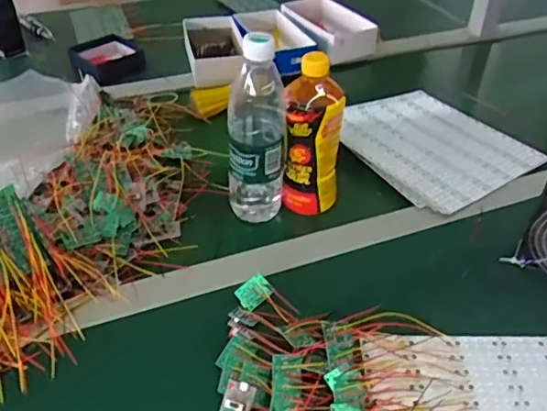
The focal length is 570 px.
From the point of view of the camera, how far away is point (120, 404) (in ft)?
1.592

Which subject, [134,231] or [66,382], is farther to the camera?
[134,231]

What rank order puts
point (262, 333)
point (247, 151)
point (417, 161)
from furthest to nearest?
point (417, 161), point (247, 151), point (262, 333)

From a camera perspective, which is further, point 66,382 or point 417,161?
point 417,161

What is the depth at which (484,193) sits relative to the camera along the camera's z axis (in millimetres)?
741

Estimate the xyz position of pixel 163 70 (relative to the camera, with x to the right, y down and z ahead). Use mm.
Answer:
(-199, -245, 1033)

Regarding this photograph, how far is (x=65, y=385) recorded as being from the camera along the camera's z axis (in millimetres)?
499

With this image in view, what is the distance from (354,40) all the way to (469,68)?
0.248 meters

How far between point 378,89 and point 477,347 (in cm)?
67.5

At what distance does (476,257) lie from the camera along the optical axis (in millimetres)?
665

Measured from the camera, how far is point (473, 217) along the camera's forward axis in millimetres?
690

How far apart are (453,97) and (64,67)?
27.15 inches

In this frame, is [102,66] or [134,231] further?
[102,66]

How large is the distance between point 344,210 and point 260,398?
31.3cm

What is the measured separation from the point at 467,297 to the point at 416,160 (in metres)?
0.194

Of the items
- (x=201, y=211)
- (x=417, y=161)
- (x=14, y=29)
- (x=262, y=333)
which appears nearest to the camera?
(x=262, y=333)

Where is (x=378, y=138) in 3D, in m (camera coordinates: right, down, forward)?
(0.149, -0.095, 0.809)

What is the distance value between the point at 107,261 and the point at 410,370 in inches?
13.05

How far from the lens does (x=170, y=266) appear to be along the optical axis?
61.7 centimetres

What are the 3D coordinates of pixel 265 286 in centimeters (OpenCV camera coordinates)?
(-0.8, 8.3, 58.3)

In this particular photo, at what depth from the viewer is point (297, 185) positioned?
0.687m

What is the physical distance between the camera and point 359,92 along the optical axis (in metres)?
1.159

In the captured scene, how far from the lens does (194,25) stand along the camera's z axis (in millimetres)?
1054
